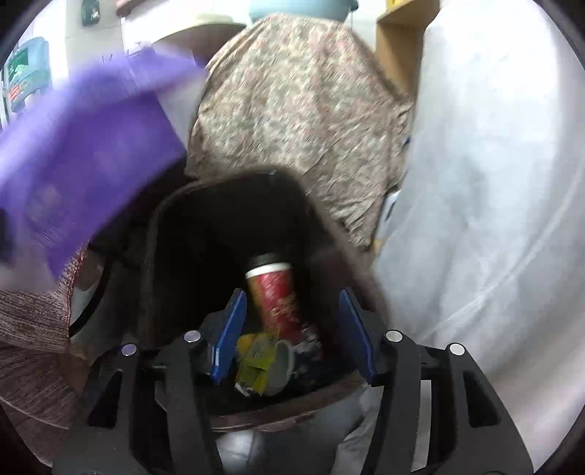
the surface at (435,174) / the surface at (188,383) distance (cm) = 27.3
the surface at (227,333) / the surface at (437,107) distance (cm) = 29.8
the surface at (387,196) / the surface at (403,198) distance (cm) = 35.0
